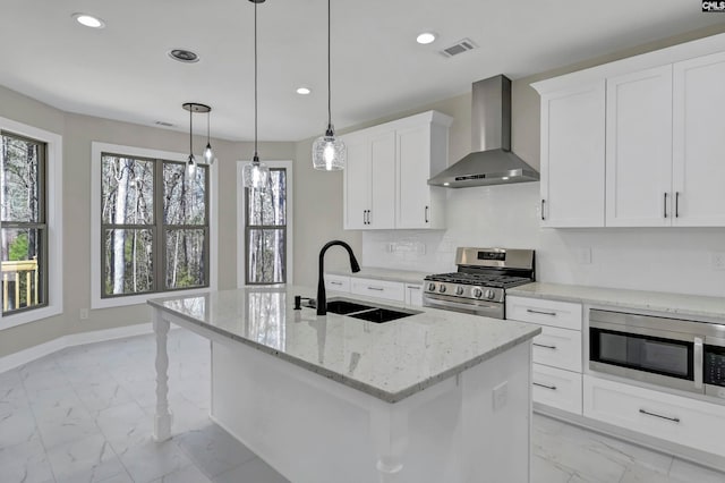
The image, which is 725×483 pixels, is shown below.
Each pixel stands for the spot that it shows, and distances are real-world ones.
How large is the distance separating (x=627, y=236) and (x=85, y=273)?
5.57 m

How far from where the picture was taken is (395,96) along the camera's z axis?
4.07 m

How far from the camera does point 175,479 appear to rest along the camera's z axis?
2203mm

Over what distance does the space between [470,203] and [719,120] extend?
1.91m

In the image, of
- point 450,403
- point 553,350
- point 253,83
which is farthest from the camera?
point 253,83

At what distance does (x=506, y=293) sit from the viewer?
10.0 ft

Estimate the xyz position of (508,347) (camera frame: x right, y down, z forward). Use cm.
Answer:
(57, 42, 160)

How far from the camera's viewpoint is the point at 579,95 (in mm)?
2971

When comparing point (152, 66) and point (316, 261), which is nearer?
point (152, 66)

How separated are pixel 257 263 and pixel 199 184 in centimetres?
140

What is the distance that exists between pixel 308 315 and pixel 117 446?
159 centimetres

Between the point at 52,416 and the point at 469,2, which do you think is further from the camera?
the point at 52,416

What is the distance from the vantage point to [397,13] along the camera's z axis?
8.29 ft

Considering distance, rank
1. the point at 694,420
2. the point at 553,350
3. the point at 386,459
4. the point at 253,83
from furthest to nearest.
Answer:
the point at 253,83, the point at 553,350, the point at 694,420, the point at 386,459

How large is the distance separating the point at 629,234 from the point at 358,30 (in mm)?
2449

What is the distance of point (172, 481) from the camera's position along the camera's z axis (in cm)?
218

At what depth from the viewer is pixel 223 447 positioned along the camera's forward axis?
253 cm

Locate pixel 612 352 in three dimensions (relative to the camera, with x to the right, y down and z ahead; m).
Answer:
(1.58, 0.70, 2.58)

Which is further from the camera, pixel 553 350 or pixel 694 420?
pixel 553 350

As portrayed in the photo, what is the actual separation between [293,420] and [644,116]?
2.90 meters

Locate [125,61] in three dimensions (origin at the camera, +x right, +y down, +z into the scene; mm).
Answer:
(-1876, -1420, 3217)

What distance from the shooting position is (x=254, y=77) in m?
3.55

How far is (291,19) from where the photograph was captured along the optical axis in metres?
2.60
